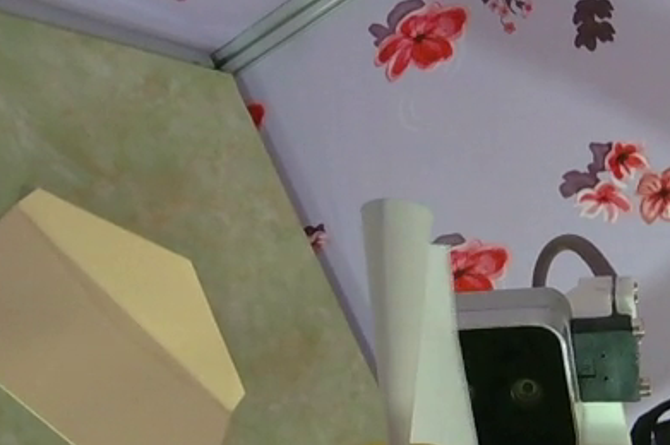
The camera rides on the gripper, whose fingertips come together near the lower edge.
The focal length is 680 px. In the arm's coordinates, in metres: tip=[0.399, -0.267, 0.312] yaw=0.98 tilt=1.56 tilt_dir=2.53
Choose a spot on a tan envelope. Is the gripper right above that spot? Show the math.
Tan envelope: at (81, 344)
Where the gripper would land: below the picture
Gap right in the picture ~ 0.063 m
Gap up in the picture ~ 0.262 m
Picture right, in the arm's axes = (cos(yaw), sin(yaw)) = (cos(0.98), sin(0.98)) = (0.557, 0.830)
Picture up, in the arm's axes = (-sin(yaw), cos(yaw)) = (-0.830, 0.557)
Move = gap right * picture right + gap up * picture up = 0.063 * (0.557, 0.830) + 0.262 * (-0.830, 0.557) = (-0.182, 0.198) m
New position = tip + move = (0.399, -0.267) + (-0.182, 0.198) = (0.217, -0.069) m
Distance to move = sqrt((-0.182)**2 + 0.198**2) = 0.269 m
Lined up (within 0.02 m)? 0.269 >= 0.02, so no
